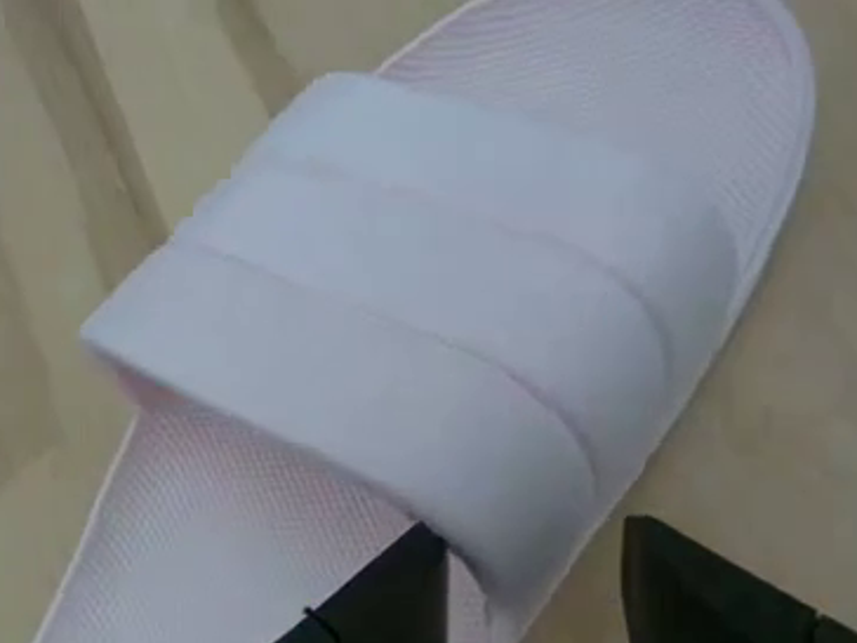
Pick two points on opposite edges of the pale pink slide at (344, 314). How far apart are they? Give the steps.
Physical size ≈ 9.7 cm
Opposite edges: (198, 210), (612, 505)
Apparent size = √((612 − 198)² + (505 − 210)²) = 508 px
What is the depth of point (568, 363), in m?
0.13
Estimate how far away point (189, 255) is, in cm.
14.4
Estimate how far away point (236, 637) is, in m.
0.16
